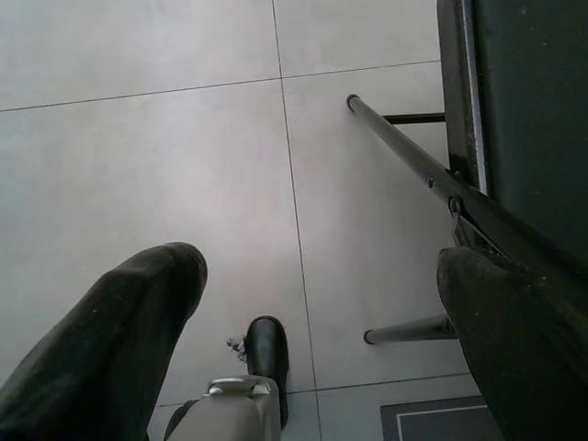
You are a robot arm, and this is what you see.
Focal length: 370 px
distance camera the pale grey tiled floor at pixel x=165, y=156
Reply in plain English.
The pale grey tiled floor at pixel x=165, y=156 is at a depth of 699 millimetres.
